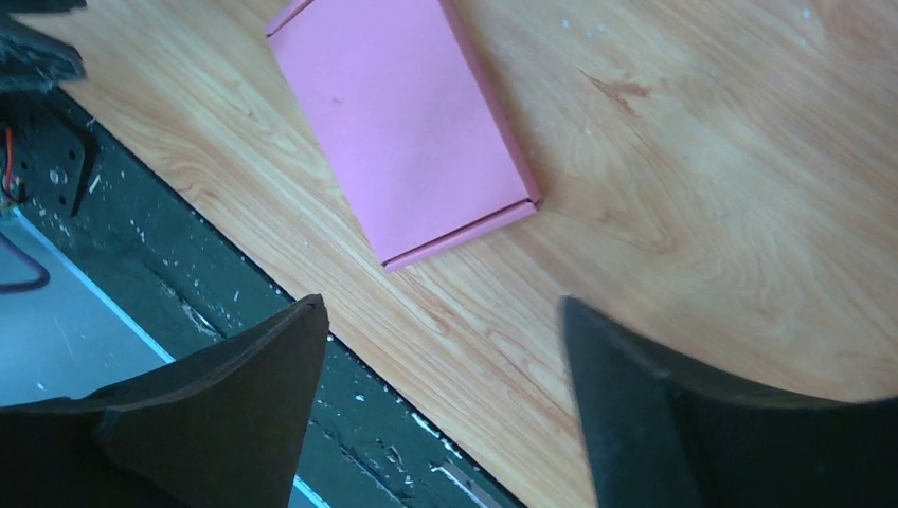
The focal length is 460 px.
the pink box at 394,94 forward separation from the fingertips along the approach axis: 0.095 meters
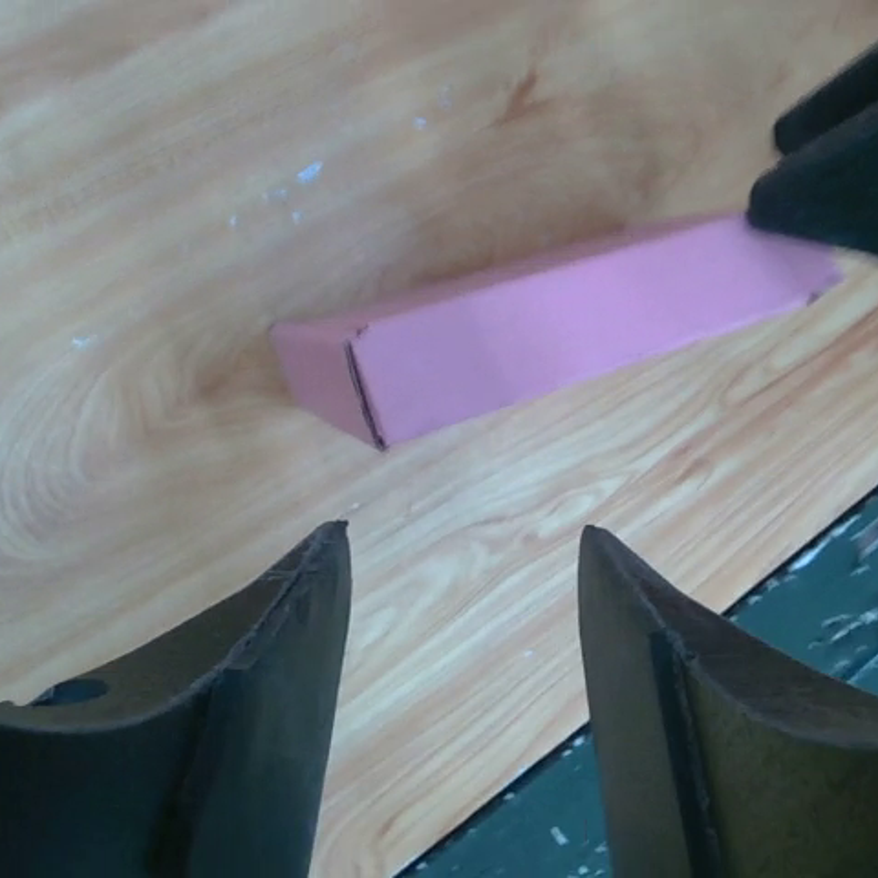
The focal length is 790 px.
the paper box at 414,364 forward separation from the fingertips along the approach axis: 0.035 meters
